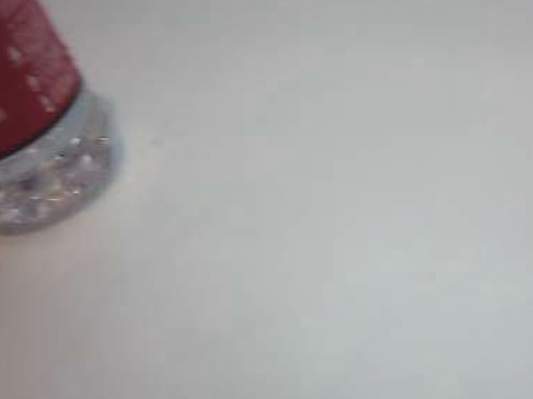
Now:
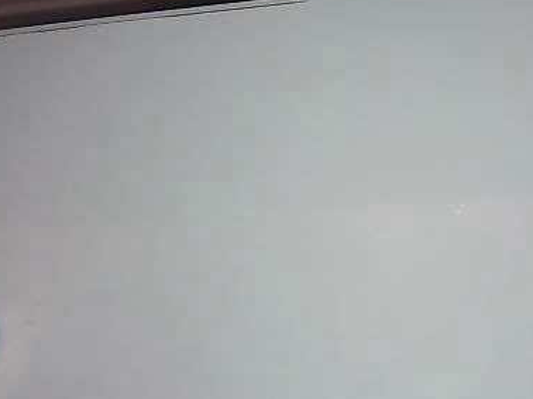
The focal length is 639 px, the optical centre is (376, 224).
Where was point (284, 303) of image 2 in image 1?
[449, 162]
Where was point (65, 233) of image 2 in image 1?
[195, 47]
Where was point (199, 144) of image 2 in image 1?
out of view
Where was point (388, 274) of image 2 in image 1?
out of view
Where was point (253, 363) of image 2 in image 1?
[411, 227]
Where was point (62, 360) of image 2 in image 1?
[192, 190]
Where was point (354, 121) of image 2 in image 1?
out of view
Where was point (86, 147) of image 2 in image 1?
out of view
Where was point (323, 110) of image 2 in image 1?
out of view
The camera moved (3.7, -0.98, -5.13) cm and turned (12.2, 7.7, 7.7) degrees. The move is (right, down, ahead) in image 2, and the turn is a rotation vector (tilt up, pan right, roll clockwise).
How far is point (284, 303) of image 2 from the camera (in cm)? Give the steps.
Same point in image 1: (449, 162)
Lens distortion: small
With the camera's turn undone = (449, 162) rotated by (-12.2, -7.7, -7.7) degrees = (363, 295)
Disparity in x = 363 - 284 = 79 px
Pixels from centre = 363 - 376 = -13 px
Depth = (focal length · move right - pixels from centre · move ahead) / disparity = (639 · 3.7 - (-13) · (-5.13)) / 79 = (2364.3 - 66.69) / 79 = 2297.61 / 79 = 29.1 cm
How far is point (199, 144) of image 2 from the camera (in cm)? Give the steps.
Same point in image 1: out of view, so can't triangulate
Depth by eye ≈ 42.0 cm
